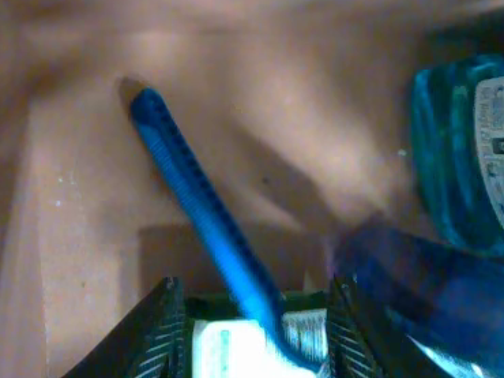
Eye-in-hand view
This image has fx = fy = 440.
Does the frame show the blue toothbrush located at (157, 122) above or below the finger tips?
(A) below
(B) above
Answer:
(B) above
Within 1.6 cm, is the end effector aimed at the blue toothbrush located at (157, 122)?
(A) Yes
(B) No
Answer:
(B) No
